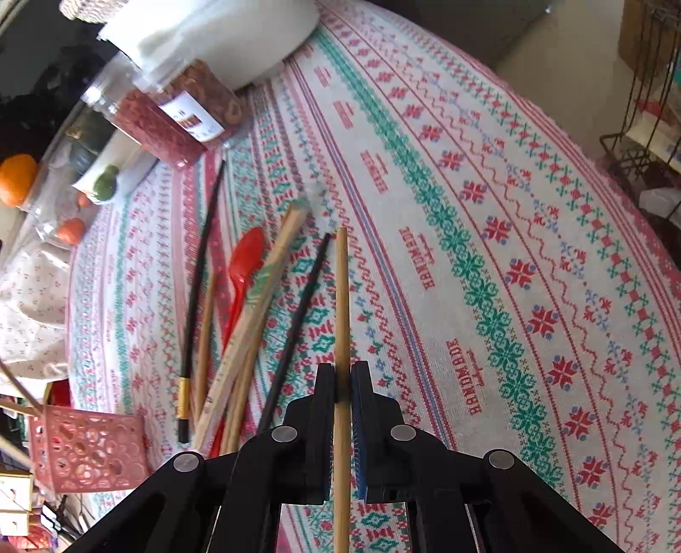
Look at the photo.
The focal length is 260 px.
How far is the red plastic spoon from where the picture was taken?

21.6 centimeters.

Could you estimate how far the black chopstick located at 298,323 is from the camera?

19.1 centimeters.

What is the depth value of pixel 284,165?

24.0 centimeters.

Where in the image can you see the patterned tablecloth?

490,238

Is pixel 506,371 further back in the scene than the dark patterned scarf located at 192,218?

I can't answer that: there isn't a dark patterned scarf in the photo.

